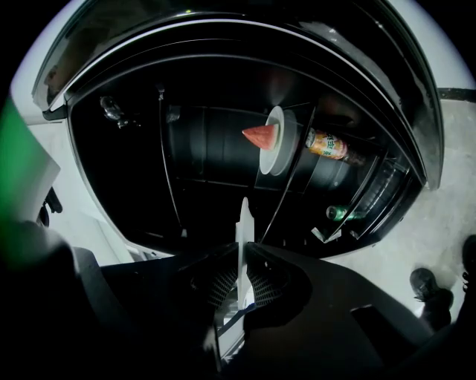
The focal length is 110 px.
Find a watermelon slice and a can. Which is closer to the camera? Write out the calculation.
Watermelon slice: pixel (263, 136), depth ≈ 19.6 cm
Can: pixel (335, 213), depth ≈ 34.0 cm
Comparison: 19.6 < 34.0
Closer to the camera: watermelon slice
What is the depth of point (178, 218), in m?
0.238
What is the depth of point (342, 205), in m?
0.349
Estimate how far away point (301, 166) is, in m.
0.403
